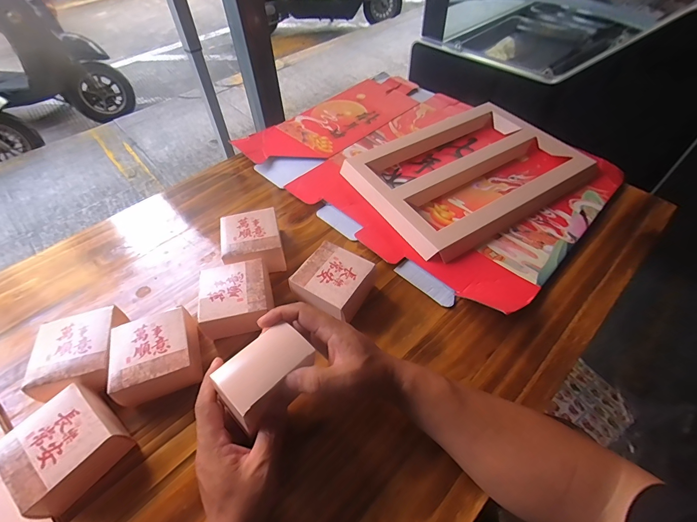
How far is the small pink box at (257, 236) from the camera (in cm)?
51.5
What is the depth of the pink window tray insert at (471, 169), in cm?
62.5
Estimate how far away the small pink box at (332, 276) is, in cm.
46.8
